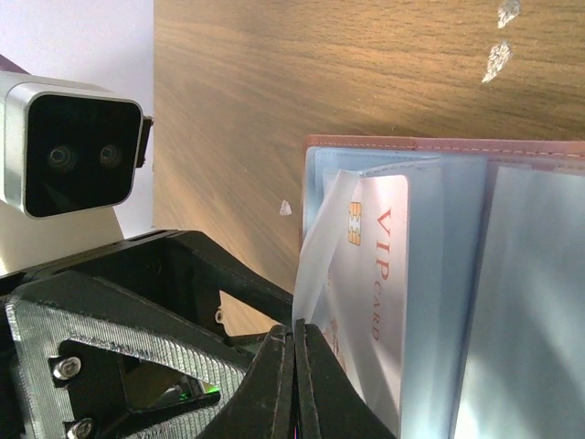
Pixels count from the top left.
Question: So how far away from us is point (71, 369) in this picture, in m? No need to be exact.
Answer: Approximately 0.11 m.

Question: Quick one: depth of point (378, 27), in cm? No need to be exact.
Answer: It's about 12 cm away.

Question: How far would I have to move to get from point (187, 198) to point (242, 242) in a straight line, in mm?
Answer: About 134 mm, straight-line.

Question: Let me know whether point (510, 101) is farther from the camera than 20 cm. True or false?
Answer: false

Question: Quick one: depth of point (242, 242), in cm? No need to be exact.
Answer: Approximately 24 cm.

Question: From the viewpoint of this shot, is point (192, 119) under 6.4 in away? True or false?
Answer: false

